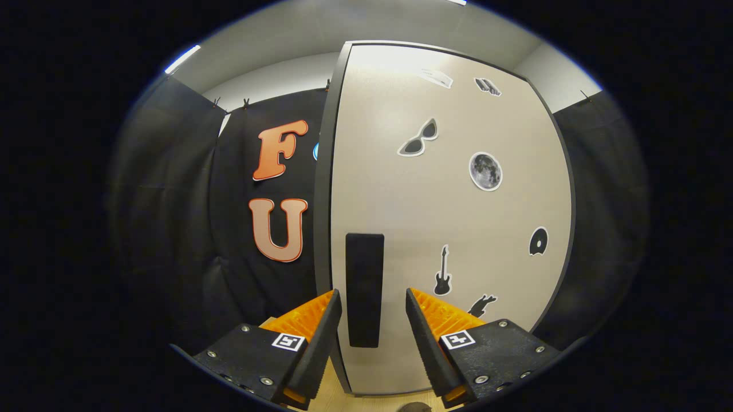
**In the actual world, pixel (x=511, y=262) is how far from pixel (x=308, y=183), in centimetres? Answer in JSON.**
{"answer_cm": 69.2}

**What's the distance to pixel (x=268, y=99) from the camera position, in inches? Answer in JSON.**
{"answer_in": 30.2}

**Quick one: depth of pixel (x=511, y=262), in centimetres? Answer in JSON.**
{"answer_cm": 16.6}

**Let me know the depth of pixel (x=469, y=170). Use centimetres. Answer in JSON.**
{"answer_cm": 16.7}

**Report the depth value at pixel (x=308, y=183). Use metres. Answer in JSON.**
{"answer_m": 0.689}

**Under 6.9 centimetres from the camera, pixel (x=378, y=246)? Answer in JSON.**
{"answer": false}

